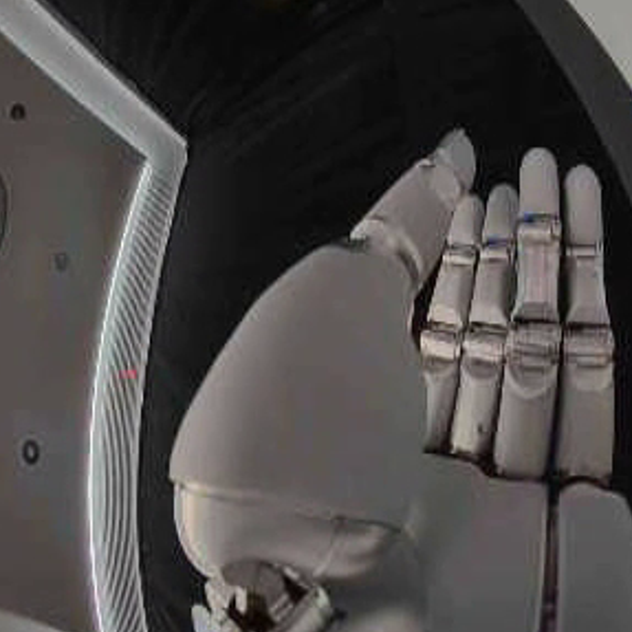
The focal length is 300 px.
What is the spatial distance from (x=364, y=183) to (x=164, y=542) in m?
1.471

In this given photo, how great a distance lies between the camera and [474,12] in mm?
673

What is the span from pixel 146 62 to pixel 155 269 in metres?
0.935

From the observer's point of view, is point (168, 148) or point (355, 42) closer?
point (355, 42)

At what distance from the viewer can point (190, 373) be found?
47.21 inches

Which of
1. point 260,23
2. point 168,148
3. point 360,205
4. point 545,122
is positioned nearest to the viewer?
point 545,122

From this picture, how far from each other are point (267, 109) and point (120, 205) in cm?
93.6

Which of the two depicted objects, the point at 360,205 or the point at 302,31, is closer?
the point at 360,205

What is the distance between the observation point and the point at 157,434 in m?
1.321

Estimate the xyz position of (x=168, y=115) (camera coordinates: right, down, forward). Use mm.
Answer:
(-983, -965, 1661)

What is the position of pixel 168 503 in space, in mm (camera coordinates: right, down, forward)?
(-675, 655, 1199)

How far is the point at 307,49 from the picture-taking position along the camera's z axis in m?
1.159

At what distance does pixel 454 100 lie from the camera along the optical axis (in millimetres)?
673

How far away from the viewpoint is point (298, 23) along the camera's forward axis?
1.111 meters

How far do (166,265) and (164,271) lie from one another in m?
0.031

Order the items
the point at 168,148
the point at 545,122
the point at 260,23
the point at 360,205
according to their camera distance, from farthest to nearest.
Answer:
1. the point at 168,148
2. the point at 260,23
3. the point at 360,205
4. the point at 545,122

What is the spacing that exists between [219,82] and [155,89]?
46.1 centimetres

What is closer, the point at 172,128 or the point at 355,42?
the point at 355,42

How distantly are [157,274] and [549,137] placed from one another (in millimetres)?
1768

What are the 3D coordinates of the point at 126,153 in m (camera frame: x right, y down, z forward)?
(-1.132, -0.701, 1.500)

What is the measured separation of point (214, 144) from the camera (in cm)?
148.0

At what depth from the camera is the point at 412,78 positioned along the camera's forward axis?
2.531 feet

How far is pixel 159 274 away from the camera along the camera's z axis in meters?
1.570
